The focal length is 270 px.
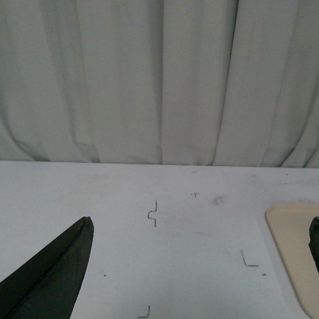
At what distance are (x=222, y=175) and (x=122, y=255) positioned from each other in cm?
28.8

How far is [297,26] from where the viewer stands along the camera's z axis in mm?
431

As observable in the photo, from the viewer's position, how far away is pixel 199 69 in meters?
0.472

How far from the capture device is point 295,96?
1.647ft

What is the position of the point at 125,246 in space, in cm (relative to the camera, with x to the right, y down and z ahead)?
(-5.3, 13.6, 41.6)

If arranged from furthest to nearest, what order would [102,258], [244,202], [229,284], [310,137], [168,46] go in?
[310,137] → [244,202] → [168,46] → [102,258] → [229,284]

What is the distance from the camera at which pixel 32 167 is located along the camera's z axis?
24.43 inches

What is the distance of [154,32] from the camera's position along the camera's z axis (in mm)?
451

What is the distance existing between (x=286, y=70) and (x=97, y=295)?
1.572ft

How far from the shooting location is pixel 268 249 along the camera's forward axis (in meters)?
0.404

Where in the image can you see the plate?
(291,232)

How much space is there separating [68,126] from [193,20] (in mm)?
319

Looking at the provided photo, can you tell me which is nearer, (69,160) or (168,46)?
(168,46)

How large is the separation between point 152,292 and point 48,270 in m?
0.313

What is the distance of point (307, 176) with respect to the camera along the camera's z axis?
1.880ft

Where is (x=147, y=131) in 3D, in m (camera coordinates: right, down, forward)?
(-0.024, -0.058, 0.561)

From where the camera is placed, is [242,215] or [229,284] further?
[242,215]

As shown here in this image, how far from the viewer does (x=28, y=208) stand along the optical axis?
500mm
